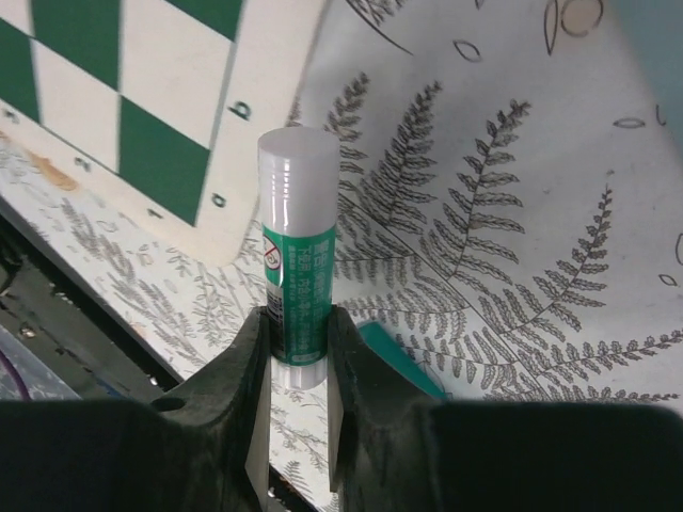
Taking depth into account, pixel [202, 64] and pixel [604, 245] are 12cm apart.
Pixel [604, 245] sits 12cm from the camera.
Of pixel [202, 64] and pixel [311, 178], the shallower in depth is pixel [311, 178].
Seen from the camera, pixel [615, 76] lies at a depth of 10cm.
The estimated distance from pixel [644, 229] to pixel [663, 41] is 4cm.
